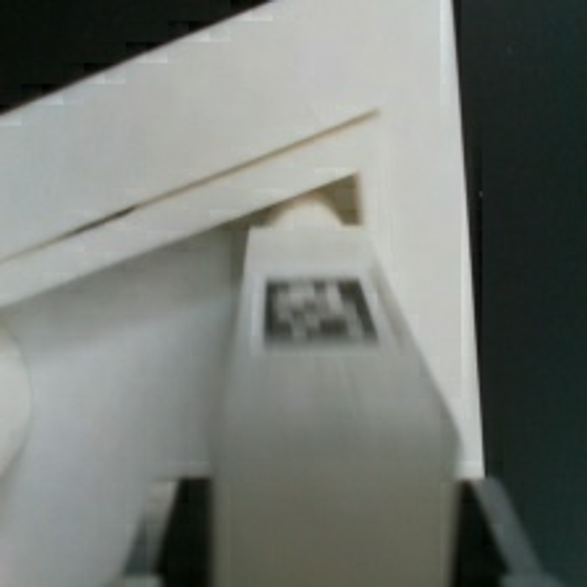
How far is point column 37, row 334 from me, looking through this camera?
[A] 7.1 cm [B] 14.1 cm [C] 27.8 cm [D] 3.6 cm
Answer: [B]
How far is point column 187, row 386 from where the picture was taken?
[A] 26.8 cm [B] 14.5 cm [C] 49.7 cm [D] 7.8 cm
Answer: [B]
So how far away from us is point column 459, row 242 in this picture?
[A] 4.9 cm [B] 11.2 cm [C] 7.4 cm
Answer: [B]
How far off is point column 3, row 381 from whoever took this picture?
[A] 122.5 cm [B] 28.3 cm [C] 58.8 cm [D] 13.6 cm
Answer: [D]
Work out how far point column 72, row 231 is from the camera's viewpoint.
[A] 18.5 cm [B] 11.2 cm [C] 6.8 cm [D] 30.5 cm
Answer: [B]
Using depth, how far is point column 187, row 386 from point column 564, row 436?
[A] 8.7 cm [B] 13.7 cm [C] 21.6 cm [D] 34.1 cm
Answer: [B]
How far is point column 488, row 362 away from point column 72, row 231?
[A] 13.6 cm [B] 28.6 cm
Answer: [A]
